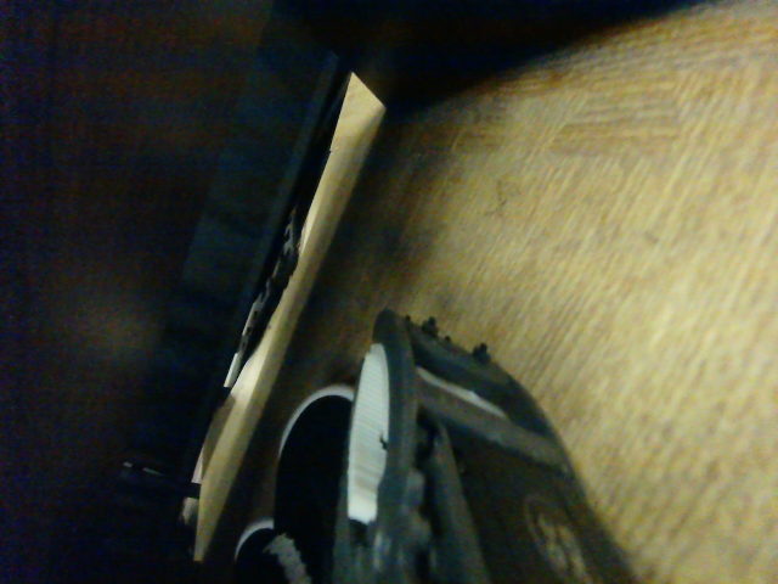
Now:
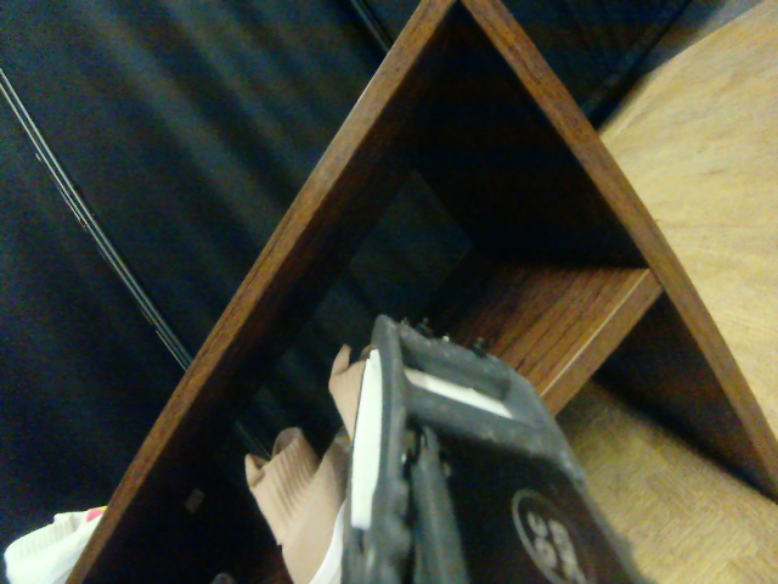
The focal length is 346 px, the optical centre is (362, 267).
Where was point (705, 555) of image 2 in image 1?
[754, 176]
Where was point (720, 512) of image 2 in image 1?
[739, 68]
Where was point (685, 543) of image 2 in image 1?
[678, 191]
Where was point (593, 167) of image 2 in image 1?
out of view
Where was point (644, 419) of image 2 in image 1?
[522, 77]
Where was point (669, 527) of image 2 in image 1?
[622, 190]
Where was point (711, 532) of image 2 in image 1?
[740, 119]
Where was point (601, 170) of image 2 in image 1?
out of view
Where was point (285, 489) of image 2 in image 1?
out of view
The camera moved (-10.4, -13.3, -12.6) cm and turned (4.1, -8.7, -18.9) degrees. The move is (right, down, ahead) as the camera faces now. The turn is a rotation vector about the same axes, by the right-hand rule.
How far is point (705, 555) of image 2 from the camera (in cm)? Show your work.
Same point in image 1: (754, 176)
Lens distortion: too large to triangulate
Depth ≈ 17.0 cm
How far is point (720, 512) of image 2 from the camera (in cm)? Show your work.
Same point in image 1: (739, 68)
Lens distortion: too large to triangulate
Depth ≈ 17.6 cm
